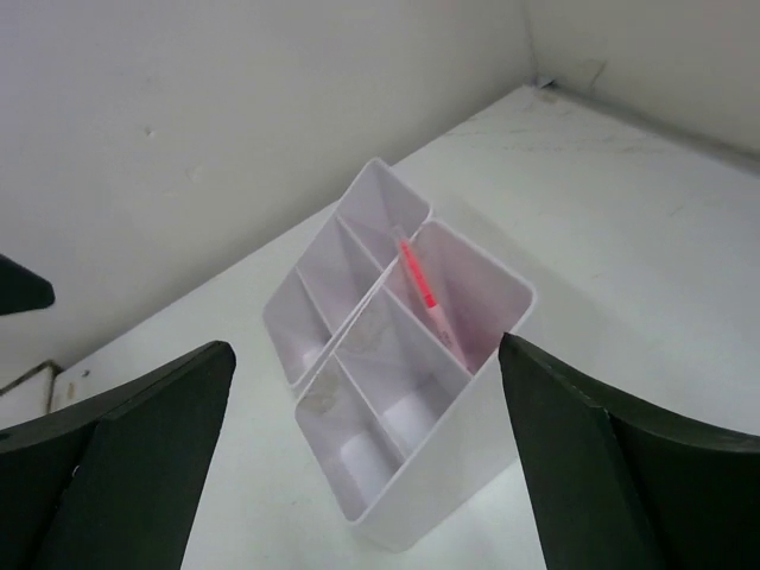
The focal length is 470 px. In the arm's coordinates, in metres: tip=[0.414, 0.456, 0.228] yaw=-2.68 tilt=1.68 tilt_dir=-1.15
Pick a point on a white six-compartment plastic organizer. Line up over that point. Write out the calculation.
White six-compartment plastic organizer: at (405, 426)
Going straight down, the gripper lands at: (484, 548)
Offset right in the image: about -0.044 m
Offset up in the image: about 0.087 m
Image right, in the arm's axes = (cos(yaw), sin(yaw)) = (cos(-2.68), sin(-2.68)) = (-0.895, -0.445)
Image up, in the arm's axes = (-sin(yaw), cos(yaw)) = (0.445, -0.895)
Move = offset right * image right + offset up * image up = -0.044 * (-0.895, -0.445) + 0.087 * (0.445, -0.895) = (0.078, -0.058) m
Target = tip + move = (0.414, 0.456) + (0.078, -0.058) = (0.492, 0.398) m
Distance to move = sqrt(0.078^2 + (-0.058)^2) = 0.097 m
Lined up to begin with (within 0.02 m)? 0.097 >= 0.02, so no
